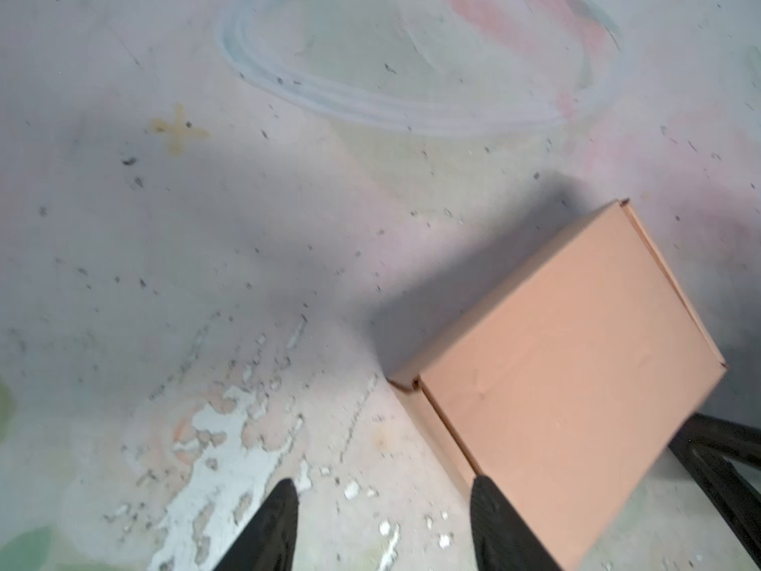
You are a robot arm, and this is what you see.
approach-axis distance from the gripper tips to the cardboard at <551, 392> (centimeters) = 6.0
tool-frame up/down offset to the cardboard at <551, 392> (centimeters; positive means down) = 2.1
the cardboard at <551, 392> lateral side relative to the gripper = right
